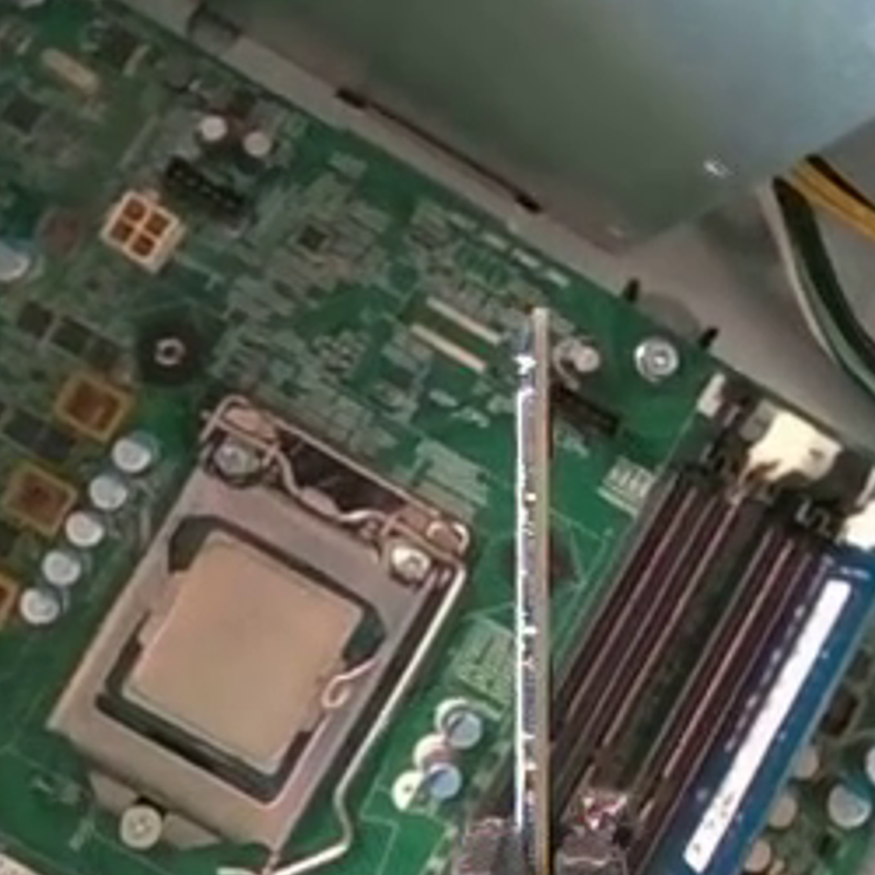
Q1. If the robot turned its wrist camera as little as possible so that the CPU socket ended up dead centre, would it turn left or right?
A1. left

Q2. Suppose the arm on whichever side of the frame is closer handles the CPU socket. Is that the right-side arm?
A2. no

